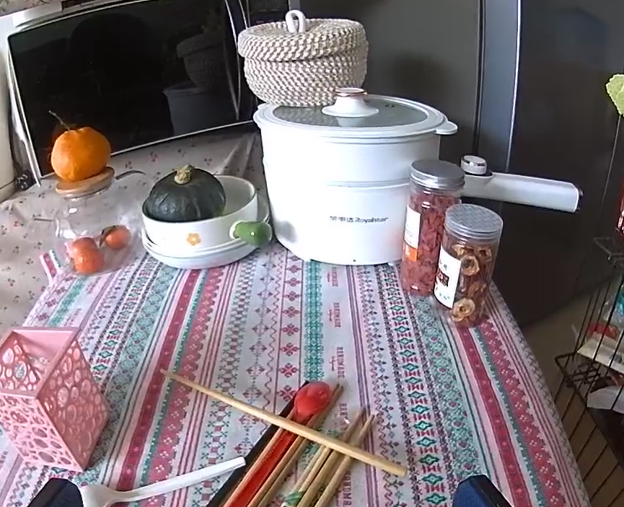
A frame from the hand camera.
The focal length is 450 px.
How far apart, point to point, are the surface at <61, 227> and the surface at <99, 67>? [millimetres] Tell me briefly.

A string stretched from the surface at <61, 227> to the surface at <99, 67> would measure 253 millimetres.

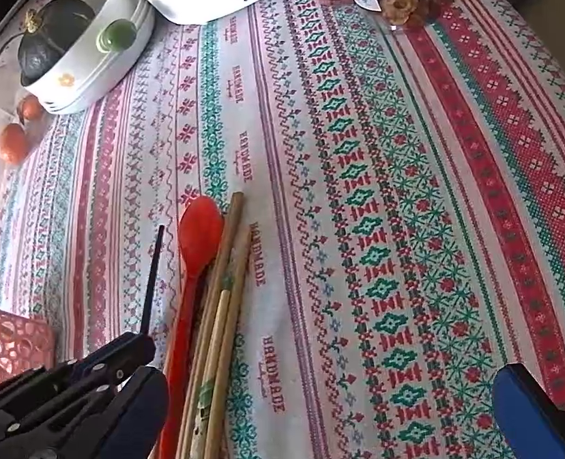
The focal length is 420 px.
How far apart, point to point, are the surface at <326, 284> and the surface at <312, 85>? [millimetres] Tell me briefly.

A string stretched from the surface at <326, 284> to the surface at <312, 85> would measure 138 millimetres.

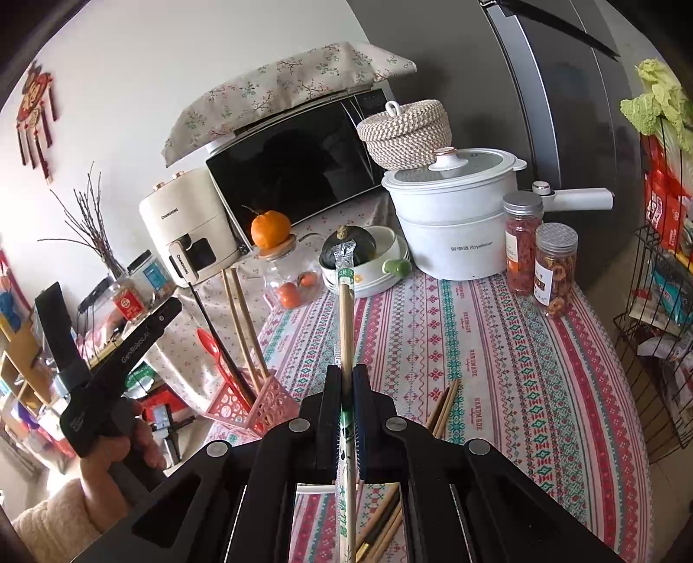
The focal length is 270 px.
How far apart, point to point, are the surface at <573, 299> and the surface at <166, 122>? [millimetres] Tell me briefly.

A string stretched from the surface at <573, 299> to the surface at <166, 122> would measure 1157 millimetres.

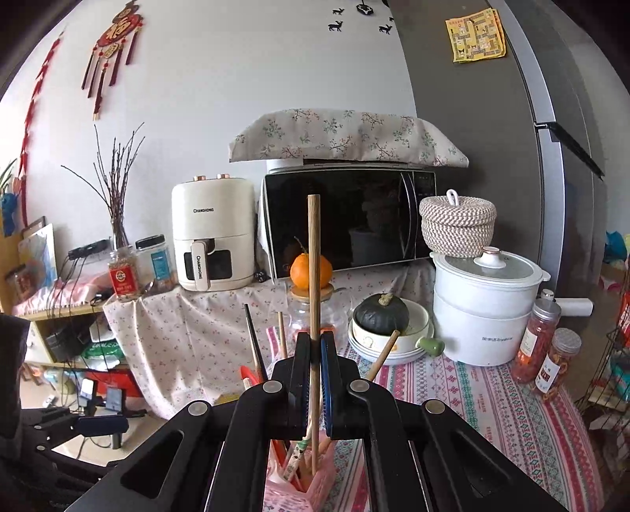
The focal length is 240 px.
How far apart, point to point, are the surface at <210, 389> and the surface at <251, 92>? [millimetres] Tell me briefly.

A string stretched from the surface at <210, 389> to the surface at <251, 92> would measure 976 millimetres.

